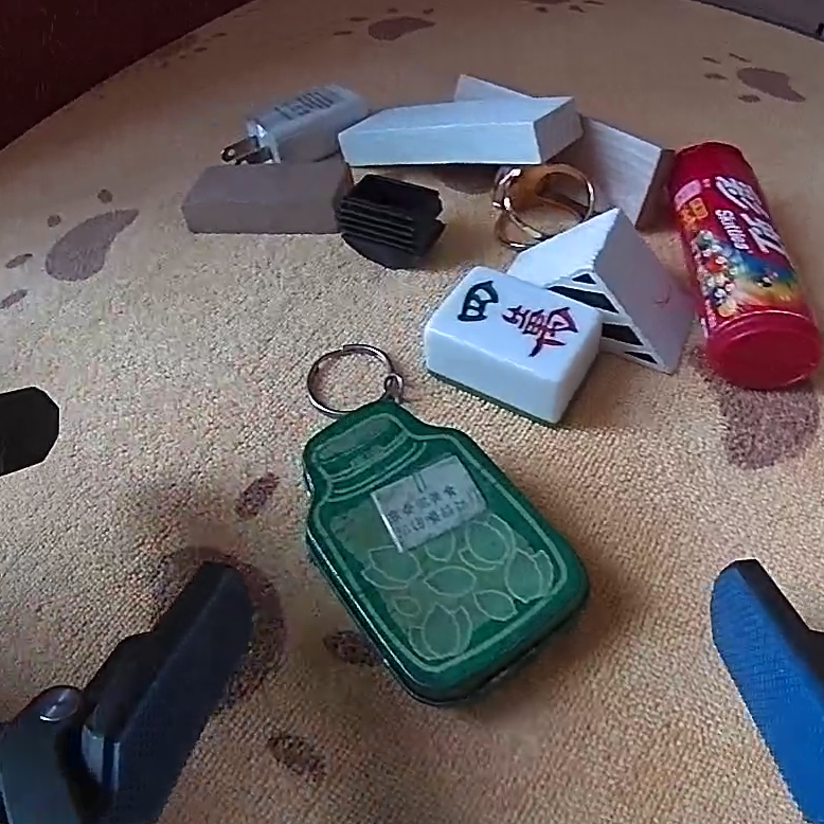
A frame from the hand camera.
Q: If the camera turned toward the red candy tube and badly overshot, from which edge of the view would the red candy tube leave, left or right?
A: left
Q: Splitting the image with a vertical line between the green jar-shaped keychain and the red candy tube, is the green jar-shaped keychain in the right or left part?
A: left
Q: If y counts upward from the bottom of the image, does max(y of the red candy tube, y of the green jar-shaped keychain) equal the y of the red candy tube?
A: yes
